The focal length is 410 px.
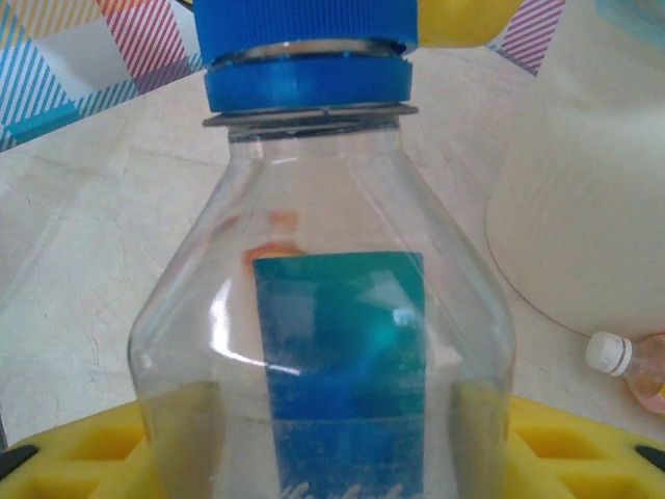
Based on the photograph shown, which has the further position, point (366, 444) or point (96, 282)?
point (96, 282)

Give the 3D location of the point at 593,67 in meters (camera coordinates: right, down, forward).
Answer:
(0.141, -0.098, 0.214)

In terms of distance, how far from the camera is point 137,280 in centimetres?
39.1

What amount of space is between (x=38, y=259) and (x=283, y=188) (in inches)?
17.36

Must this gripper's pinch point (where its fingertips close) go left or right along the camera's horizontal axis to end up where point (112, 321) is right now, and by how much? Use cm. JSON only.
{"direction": "left", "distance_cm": 19.7}

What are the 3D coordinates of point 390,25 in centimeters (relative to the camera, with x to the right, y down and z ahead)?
(1.0, -3.7, 6.7)

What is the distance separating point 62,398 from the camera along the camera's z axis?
13.08 inches

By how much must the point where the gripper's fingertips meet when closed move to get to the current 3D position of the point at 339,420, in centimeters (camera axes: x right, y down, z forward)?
(0.0, -1.1, -3.6)

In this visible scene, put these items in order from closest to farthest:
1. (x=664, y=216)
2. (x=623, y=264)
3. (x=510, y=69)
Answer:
(x=664, y=216) < (x=623, y=264) < (x=510, y=69)

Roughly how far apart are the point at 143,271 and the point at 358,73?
382mm

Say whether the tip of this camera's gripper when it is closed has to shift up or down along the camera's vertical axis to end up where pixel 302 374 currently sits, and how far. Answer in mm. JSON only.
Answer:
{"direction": "up", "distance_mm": 18}

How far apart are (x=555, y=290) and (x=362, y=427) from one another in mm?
333

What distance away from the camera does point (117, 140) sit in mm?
497

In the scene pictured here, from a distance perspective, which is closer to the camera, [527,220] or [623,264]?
[623,264]

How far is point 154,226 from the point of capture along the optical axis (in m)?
0.426

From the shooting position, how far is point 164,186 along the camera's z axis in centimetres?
45.6

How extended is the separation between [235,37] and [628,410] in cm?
39.5

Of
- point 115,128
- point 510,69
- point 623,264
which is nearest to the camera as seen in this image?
point 623,264

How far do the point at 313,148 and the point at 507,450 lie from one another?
57mm

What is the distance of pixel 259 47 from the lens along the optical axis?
0.063m

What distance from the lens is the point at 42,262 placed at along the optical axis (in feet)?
1.324

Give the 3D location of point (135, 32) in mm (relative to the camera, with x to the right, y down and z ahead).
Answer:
(-259, -295, 546)

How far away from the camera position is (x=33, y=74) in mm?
510

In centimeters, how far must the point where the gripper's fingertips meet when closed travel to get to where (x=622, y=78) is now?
21.7

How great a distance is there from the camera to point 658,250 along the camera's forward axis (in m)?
0.246

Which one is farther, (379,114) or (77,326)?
(77,326)

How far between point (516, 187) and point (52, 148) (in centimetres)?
51.9
